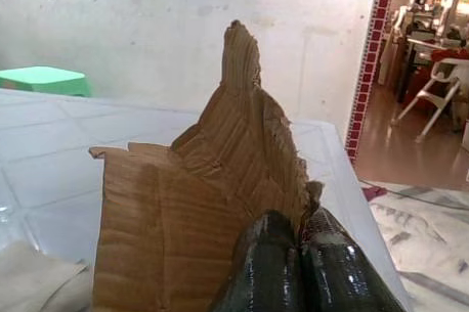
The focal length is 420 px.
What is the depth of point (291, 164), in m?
0.120
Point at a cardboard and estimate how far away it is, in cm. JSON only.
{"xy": [178, 203], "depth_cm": 15.0}
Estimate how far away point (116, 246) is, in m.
0.135
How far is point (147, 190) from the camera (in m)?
0.151
